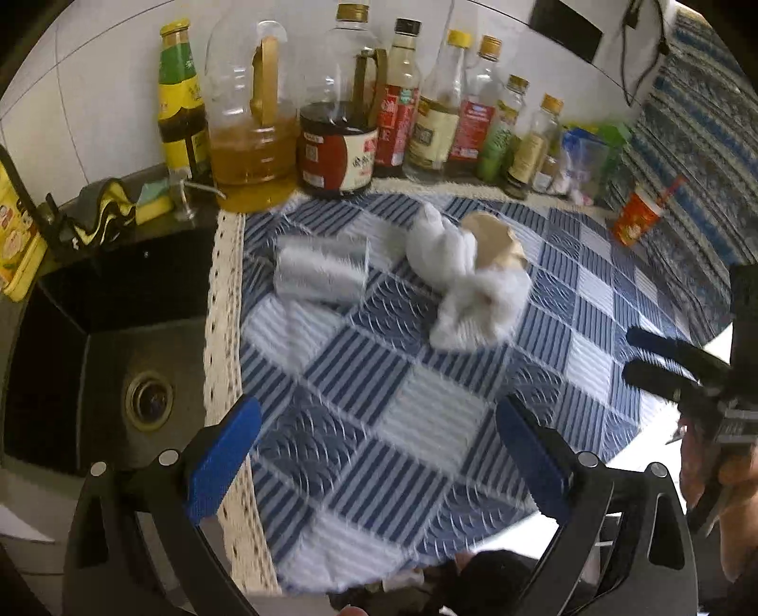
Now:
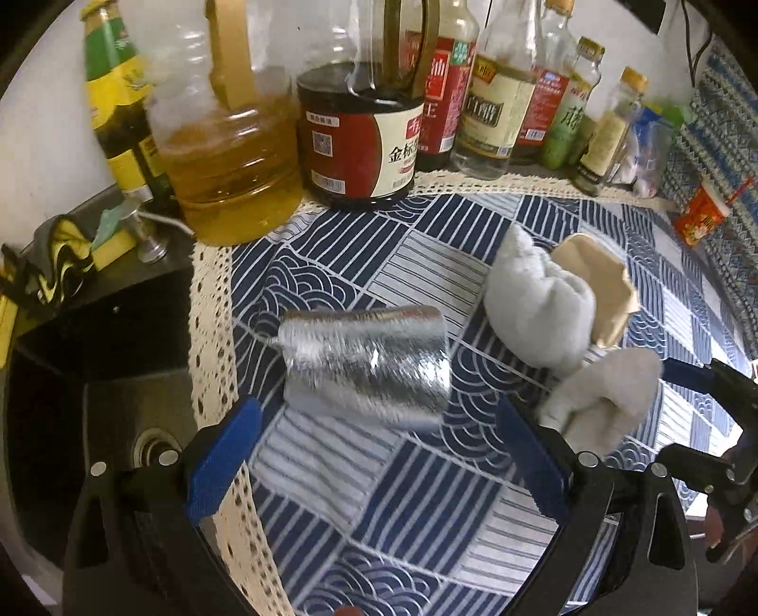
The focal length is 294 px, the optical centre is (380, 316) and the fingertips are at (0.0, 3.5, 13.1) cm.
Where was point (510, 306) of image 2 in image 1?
[418, 246]
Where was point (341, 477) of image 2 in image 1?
[301, 339]
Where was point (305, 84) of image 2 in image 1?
[304, 114]
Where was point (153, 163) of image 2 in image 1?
[197, 152]
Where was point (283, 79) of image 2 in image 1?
[292, 110]
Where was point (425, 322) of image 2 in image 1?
[358, 246]
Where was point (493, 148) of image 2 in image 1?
[429, 161]
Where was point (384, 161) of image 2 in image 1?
[349, 166]
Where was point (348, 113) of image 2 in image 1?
[328, 135]
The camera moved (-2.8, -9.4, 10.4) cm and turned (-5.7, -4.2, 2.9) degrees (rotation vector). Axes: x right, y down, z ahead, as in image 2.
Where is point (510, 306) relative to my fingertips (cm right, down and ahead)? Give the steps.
Match in image 1: (418, 246)
Lens distortion: small
Corrected for the turn = (418, 246) rotated by (5.7, 4.2, -2.9) degrees = (437, 211)
Shift in y = 211 - 306 = -95 px
Pixels from centre = 211 - 316 = -105 px
Depth = (focal length × move down - pixels from centre × move ahead) / shift = (294 × (-9.4) - (-105) × 10.4) / (-95) = (-2763.6 - (-1092)) / (-95) = -1671.6 / (-95) = 17.6 cm
Right of the camera ≈ 8.4 cm
Down from the camera ≈ -0.6 cm
Offset = (right, down, depth) - fingertips = (8.4, -0.6, 17.6) - (0.0, 3.5, 13.1) = (8.4, -4.1, 4.5) cm
Between the fingers? no
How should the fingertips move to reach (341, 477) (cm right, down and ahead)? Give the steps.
Match in image 1: (301, 339)
Lens distortion: too large to triangulate
Depth ≈ 15.1 cm
Right of the camera ≈ -2.3 cm
Down from the camera ≈ 9.4 cm
Offset = (right, down, depth) - fingertips = (-2.3, 9.4, 15.1) - (0.0, 3.5, 13.1) = (-2.3, 5.9, 2.0) cm
Between the fingers? no
